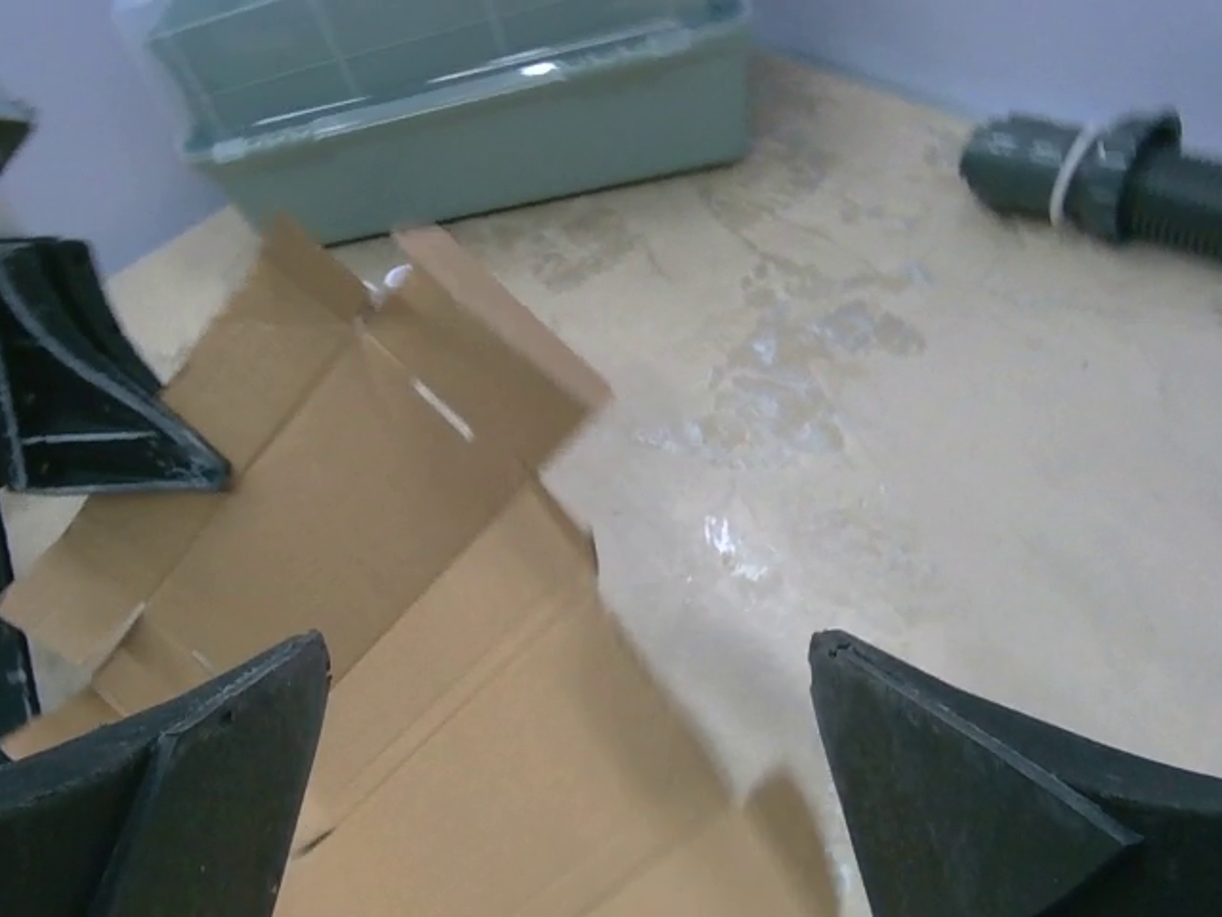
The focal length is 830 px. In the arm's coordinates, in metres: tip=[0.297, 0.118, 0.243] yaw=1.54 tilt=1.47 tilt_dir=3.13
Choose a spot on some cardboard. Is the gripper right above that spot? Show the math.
Cardboard: pixel (348, 402)
Spot straight below the gripper: (735, 885)
Gap right in the image ~ -0.116 m
Gap up in the image ~ 0.153 m
Image right, in the arm's axes = (cos(yaw), sin(yaw)) = (cos(1.54), sin(1.54)) = (0.031, 1.000)
Image up, in the arm's axes = (-sin(yaw), cos(yaw)) = (-1.000, 0.031)
Move = gap right * image right + gap up * image up = -0.116 * (0.031, 1.000) + 0.153 * (-1.000, 0.031) = (-0.157, -0.111) m
New position = tip + move = (0.297, 0.118) + (-0.157, -0.111) = (0.140, 0.007) m
Distance to move = sqrt((-0.157)**2 + (-0.111)**2) = 0.192 m
Lined up (within 0.02 m)? 0.192 >= 0.02, so no
